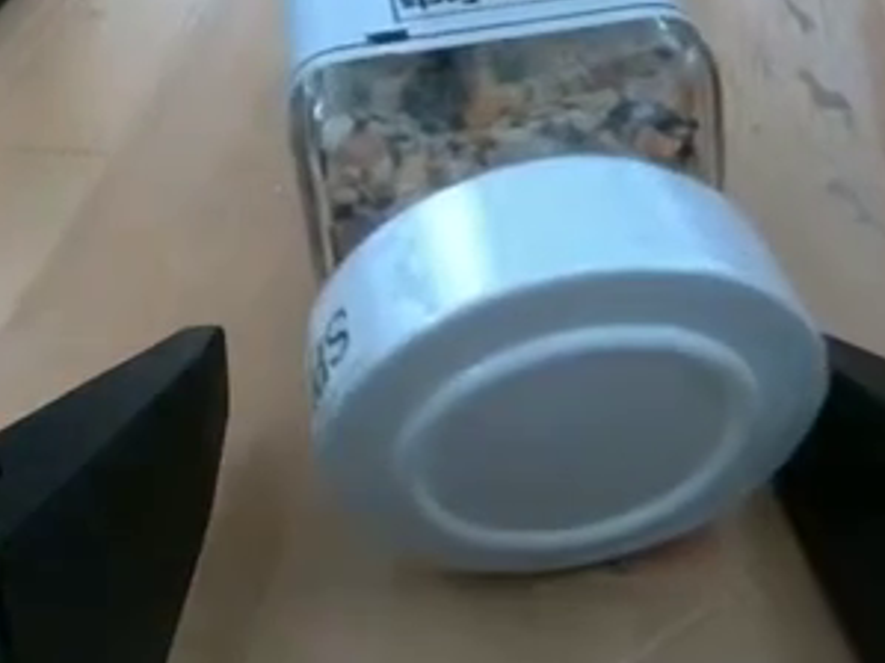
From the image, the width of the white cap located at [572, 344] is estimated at 3.9 centimetres.
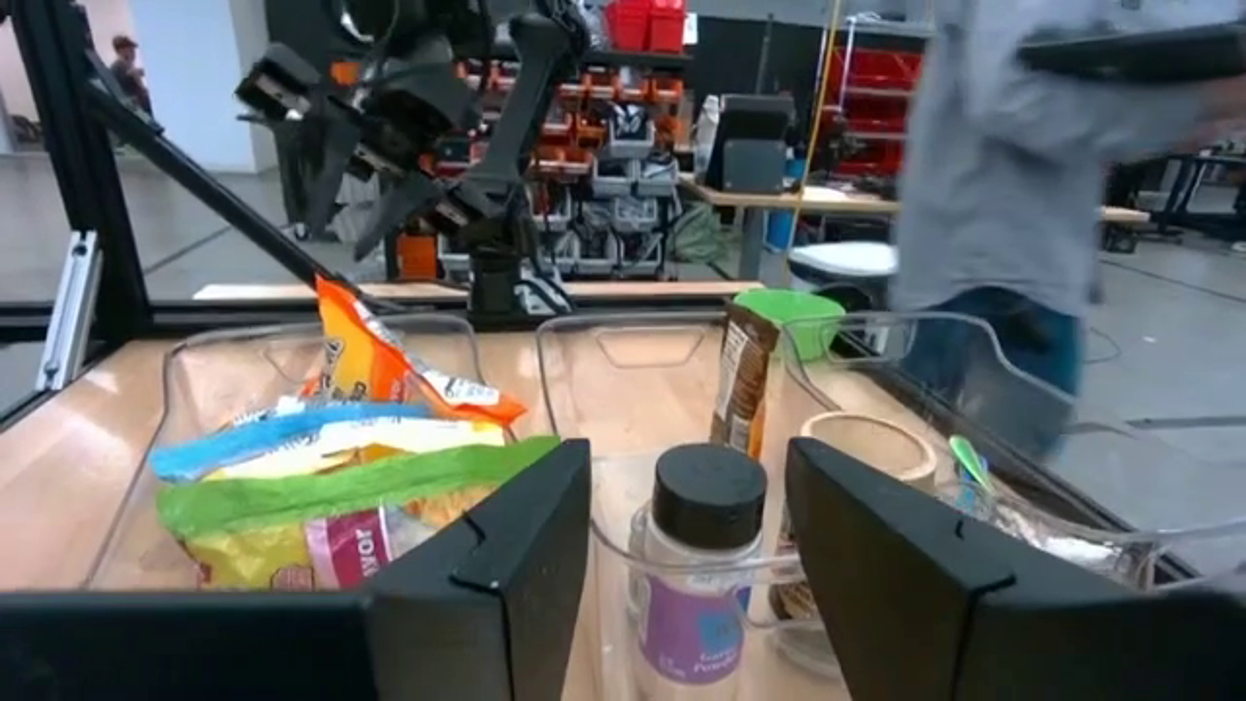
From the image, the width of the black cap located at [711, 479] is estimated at 4.1 centimetres.
